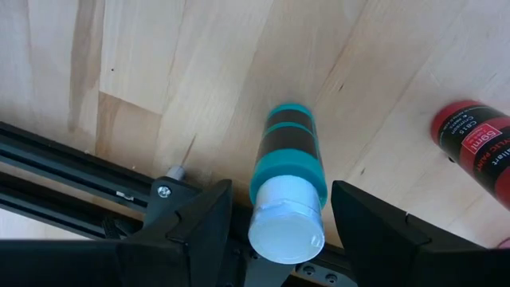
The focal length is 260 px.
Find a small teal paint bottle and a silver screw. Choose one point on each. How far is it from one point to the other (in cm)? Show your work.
Small teal paint bottle: pixel (288, 184), depth ≈ 9.6 cm
Silver screw: pixel (163, 190), depth ≈ 18.3 cm
Gap across the image ≈ 8.0 cm
Depth gap = 18.3 - 9.6 = 8.7 cm
Total distance = sqrt(gap across the image^2 + depth gap^2) = sqrt(8.0^2 + 8.7^2) = 11.8 cm
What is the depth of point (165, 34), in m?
0.158
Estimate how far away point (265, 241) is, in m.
0.090
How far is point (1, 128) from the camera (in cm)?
19.7
